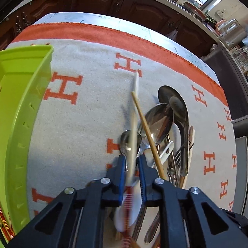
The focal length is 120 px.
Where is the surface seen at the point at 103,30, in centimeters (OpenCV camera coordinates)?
(-4.7, -20.2, 19.2)

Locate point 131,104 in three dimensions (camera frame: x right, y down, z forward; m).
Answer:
(0.010, -0.026, 0.155)

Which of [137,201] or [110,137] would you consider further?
[110,137]

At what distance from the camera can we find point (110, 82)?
15.5 cm

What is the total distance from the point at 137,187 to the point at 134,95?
11.2cm

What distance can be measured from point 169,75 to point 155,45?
0.324ft

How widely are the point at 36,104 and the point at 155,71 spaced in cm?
19.2

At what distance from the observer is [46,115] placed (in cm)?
11.6

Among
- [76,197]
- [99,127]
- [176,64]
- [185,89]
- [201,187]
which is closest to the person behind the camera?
[76,197]

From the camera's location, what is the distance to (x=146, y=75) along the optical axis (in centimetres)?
18.2

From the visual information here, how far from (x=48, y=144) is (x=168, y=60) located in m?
0.273

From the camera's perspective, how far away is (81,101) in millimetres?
134

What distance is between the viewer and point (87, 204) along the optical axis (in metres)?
0.053

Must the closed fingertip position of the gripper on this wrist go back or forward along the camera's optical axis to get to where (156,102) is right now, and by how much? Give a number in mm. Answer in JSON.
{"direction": "forward", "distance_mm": 42}

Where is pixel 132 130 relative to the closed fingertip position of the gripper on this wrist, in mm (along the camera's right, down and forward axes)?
(3, -33, 5)

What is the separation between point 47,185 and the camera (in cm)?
9.4

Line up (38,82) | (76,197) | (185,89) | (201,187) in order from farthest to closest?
(185,89) → (201,187) → (38,82) → (76,197)

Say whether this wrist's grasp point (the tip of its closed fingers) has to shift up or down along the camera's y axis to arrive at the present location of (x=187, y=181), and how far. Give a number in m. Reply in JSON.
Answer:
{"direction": "down", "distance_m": 0.048}

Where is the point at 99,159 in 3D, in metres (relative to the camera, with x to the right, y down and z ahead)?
(-0.027, 0.038, 0.122)

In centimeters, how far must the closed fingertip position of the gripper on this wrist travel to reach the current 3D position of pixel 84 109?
7.9

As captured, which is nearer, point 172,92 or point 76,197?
point 76,197

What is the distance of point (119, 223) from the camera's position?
8.5 centimetres

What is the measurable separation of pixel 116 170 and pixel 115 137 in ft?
0.160

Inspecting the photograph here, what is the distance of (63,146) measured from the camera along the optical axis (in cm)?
11.3

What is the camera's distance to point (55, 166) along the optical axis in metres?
0.104

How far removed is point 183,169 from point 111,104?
0.415 feet
